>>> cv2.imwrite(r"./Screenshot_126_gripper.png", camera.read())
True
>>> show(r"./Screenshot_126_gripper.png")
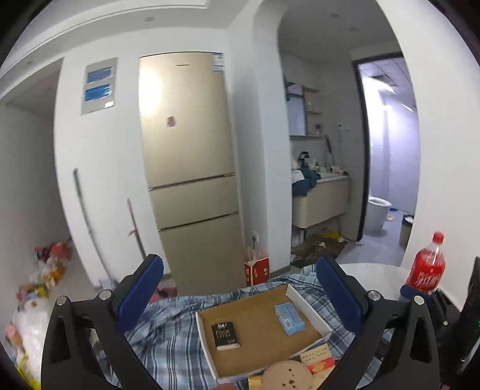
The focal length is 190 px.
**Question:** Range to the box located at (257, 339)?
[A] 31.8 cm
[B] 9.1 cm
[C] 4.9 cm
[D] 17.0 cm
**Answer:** [A]

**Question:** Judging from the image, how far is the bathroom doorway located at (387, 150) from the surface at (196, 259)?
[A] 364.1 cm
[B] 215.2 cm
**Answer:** [A]

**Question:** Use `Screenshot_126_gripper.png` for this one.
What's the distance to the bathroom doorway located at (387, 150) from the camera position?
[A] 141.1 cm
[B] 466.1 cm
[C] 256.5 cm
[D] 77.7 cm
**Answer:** [C]

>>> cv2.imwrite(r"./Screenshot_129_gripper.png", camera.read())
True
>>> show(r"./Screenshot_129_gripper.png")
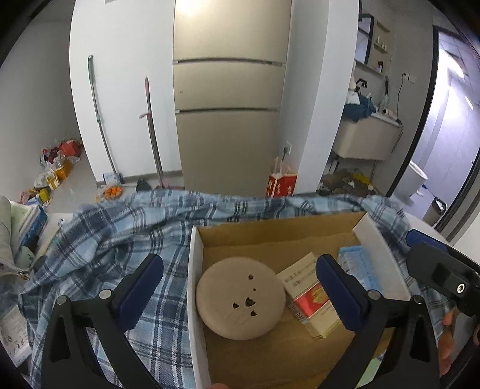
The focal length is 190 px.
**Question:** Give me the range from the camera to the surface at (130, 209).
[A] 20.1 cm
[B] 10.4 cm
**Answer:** [A]

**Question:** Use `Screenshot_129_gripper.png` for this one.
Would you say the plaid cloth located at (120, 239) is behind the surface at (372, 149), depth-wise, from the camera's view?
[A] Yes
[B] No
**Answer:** [B]

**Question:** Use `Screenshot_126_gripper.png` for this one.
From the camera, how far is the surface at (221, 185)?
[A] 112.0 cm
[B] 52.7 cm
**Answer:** [A]

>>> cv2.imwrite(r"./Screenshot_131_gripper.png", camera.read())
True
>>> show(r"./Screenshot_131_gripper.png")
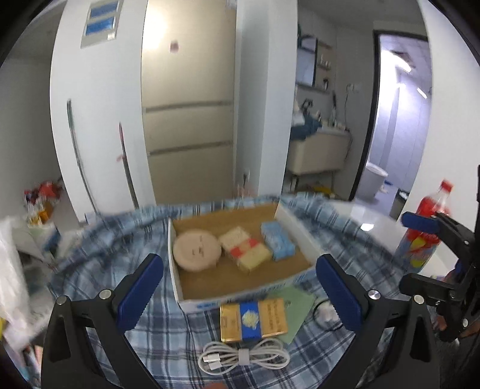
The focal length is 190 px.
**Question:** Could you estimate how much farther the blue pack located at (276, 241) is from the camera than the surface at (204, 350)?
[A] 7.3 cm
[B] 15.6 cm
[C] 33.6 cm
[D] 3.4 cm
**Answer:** [B]

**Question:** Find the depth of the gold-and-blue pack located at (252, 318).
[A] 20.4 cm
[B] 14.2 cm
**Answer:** [A]

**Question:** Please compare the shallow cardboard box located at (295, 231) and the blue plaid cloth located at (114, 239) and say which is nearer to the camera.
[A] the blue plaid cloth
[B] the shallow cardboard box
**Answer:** [A]

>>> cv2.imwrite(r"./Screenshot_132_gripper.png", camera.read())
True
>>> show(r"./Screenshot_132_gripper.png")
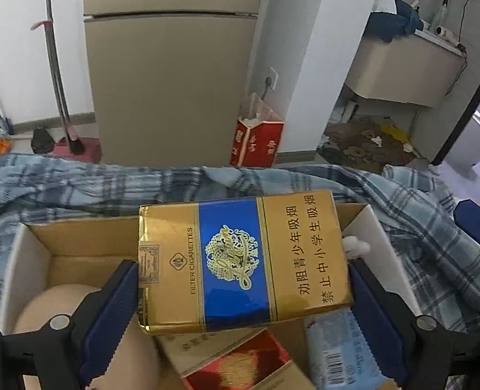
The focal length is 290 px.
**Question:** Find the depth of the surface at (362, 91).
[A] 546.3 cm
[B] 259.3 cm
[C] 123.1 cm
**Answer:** [C]

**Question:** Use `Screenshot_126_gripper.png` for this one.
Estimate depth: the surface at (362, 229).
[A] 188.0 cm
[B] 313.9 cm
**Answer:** [A]

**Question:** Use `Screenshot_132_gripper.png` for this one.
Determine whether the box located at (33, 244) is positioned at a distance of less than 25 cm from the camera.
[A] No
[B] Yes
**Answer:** [B]

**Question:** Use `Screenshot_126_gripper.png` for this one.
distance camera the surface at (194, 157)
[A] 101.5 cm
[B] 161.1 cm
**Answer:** [A]

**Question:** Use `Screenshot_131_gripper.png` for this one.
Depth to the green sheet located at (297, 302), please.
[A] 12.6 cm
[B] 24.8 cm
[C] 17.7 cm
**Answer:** [B]

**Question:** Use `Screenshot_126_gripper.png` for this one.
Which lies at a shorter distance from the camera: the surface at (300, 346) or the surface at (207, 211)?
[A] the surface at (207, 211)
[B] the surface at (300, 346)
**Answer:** [B]

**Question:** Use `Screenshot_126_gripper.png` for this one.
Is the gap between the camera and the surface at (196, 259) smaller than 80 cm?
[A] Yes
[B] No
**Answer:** [B]

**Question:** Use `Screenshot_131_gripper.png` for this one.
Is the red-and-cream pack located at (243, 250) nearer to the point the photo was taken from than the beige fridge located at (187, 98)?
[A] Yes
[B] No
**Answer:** [A]

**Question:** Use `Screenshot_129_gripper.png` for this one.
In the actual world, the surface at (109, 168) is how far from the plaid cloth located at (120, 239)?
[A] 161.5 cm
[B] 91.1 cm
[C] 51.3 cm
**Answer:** [A]

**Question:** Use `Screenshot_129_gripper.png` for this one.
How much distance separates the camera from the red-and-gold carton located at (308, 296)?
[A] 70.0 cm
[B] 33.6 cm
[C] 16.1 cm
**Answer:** [C]

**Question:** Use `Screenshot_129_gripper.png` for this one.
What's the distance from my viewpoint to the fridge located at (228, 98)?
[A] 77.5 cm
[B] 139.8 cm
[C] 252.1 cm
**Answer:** [A]

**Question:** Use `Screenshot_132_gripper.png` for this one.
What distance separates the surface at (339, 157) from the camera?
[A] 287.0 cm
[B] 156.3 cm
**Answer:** [B]

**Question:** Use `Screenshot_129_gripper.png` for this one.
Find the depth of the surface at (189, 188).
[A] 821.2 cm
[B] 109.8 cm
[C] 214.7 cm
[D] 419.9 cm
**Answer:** [B]

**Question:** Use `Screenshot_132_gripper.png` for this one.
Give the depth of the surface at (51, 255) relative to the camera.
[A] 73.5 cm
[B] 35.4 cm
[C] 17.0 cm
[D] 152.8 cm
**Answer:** [C]

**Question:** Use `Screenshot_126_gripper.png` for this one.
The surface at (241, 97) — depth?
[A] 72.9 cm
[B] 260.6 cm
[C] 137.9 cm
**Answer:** [C]

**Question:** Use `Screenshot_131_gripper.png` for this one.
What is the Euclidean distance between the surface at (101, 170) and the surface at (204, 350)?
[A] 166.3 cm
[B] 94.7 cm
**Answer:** [A]

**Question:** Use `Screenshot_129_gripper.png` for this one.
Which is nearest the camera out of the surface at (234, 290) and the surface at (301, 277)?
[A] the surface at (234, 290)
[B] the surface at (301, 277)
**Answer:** [A]

